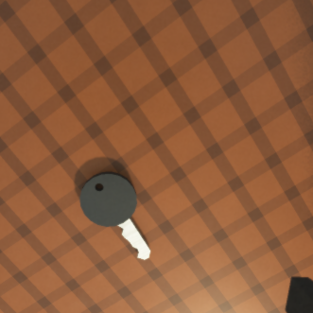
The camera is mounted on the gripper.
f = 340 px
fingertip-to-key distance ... 0.07 m.
